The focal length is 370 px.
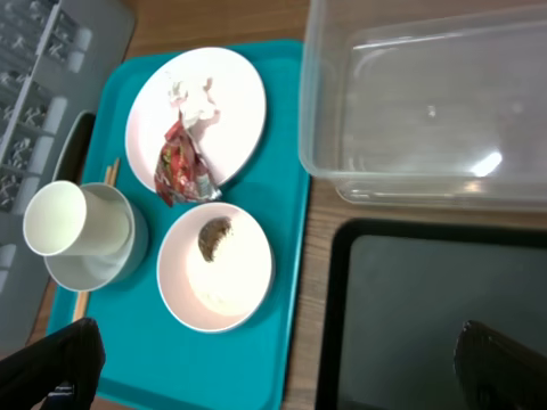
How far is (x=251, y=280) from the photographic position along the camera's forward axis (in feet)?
1.183

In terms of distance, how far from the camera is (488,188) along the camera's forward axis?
10.52 inches

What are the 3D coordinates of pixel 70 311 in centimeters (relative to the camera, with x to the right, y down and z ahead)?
(-24.9, 13.0, 45.2)

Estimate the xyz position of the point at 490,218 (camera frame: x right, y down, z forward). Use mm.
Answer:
(187, 11, 315)

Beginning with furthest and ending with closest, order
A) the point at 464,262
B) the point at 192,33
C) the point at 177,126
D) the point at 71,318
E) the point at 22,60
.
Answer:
the point at 22,60, the point at 192,33, the point at 71,318, the point at 177,126, the point at 464,262

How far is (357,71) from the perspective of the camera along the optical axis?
0.387 meters

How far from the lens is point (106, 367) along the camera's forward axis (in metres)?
0.419

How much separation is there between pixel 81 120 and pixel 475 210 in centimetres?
47.6

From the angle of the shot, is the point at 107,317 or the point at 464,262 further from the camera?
the point at 107,317

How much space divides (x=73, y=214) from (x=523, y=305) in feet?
1.343

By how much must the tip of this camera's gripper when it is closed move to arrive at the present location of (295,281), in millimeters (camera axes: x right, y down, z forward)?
(20, 38, 256)

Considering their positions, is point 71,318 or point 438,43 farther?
point 71,318

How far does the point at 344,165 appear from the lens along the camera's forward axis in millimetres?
370

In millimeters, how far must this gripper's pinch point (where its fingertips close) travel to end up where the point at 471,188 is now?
231

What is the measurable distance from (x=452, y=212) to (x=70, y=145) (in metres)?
0.458

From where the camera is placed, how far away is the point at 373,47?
0.384 meters

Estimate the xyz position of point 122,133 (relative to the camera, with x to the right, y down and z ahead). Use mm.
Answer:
(-200, -95, 491)

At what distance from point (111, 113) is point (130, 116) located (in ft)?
0.202

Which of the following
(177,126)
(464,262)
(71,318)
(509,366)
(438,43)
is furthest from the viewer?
(71,318)

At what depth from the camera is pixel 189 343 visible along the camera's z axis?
390mm

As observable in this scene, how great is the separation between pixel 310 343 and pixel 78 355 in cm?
29.0

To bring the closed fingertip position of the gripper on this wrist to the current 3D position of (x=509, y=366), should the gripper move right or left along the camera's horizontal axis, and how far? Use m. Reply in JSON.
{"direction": "right", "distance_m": 0.047}

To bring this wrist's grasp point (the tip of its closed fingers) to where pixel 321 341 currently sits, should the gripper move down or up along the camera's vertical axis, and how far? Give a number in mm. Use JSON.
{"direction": "down", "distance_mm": 92}

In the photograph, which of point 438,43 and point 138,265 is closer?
point 438,43

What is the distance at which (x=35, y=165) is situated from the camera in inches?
17.66

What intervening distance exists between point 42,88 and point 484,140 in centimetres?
48.6

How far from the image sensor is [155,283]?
422 millimetres
